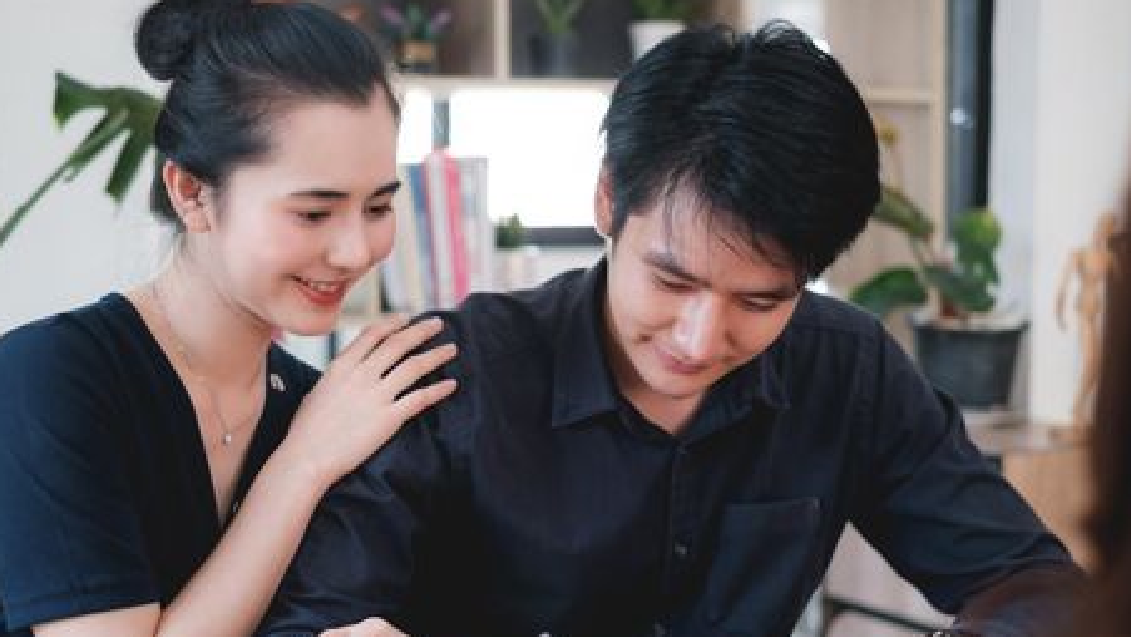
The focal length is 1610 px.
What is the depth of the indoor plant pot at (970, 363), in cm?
331.6
